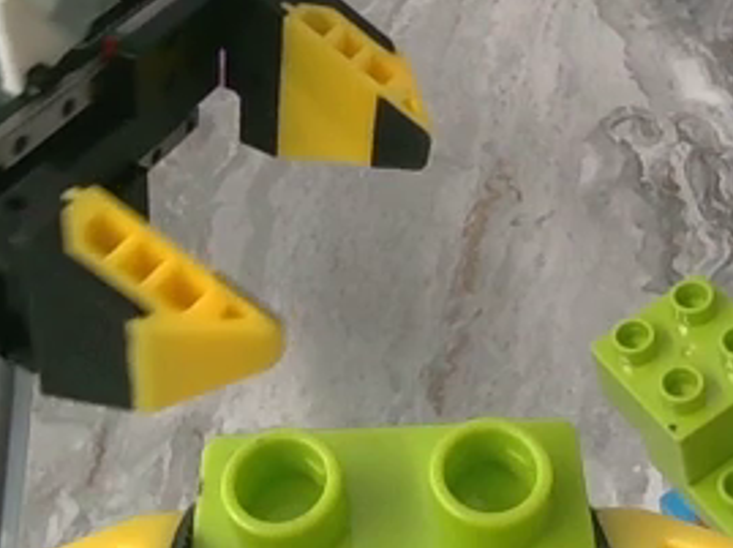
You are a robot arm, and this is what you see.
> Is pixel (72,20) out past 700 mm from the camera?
No
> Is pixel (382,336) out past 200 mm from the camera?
Yes
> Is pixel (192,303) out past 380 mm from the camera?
No
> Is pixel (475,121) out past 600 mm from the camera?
No
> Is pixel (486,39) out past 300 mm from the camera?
Yes
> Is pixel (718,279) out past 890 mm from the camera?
No
